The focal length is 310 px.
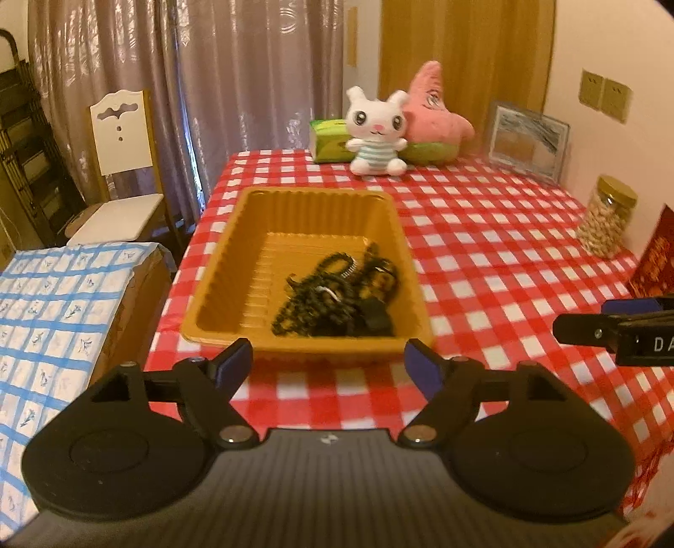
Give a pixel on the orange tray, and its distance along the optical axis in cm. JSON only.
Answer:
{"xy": [219, 270], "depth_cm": 31.7}

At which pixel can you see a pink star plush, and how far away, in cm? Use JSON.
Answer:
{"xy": [434, 110], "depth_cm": 62.1}

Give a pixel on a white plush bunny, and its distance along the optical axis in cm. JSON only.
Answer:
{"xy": [377, 131], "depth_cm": 58.2}

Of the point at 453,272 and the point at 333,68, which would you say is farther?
the point at 333,68

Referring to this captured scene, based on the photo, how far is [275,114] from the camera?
147.7cm

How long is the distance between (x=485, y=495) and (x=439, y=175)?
706 millimetres

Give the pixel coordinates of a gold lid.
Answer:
(617, 189)

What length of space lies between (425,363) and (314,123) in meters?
0.680

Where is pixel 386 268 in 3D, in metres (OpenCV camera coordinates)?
(0.061, 0.001, 0.334)

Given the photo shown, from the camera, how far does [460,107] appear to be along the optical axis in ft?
2.309

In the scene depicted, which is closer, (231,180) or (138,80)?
(231,180)

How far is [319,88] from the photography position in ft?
4.594

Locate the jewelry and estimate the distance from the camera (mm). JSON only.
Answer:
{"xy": [337, 295], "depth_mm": 314}

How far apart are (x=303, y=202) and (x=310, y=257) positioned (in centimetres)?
8.3

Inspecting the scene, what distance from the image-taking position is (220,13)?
1.085m

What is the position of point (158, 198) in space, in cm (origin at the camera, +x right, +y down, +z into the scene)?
(-81.3, -32.8, 132.6)

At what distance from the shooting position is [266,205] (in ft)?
1.477

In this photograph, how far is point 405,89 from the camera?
0.674m

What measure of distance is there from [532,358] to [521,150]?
0.605 m

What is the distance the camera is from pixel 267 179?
0.625m

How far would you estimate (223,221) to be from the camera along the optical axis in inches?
19.53

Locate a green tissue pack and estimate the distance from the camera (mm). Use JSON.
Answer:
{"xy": [329, 141], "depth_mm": 646}

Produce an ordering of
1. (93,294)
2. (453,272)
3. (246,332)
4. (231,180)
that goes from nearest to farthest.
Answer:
(246,332), (453,272), (231,180), (93,294)
